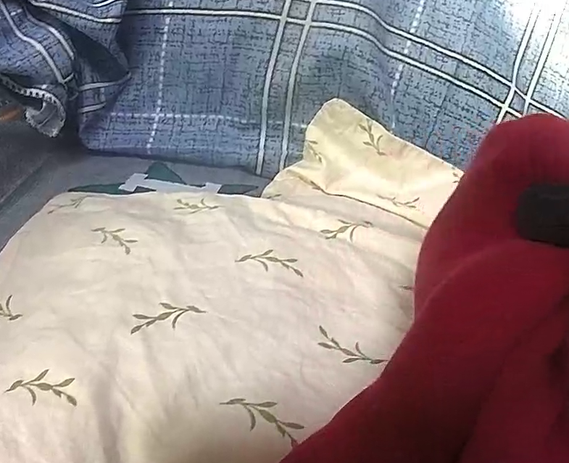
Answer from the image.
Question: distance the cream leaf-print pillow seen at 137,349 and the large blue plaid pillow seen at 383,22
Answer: around 0.258m

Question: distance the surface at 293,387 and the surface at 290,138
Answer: around 0.213m

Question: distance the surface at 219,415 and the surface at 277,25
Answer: around 0.256m

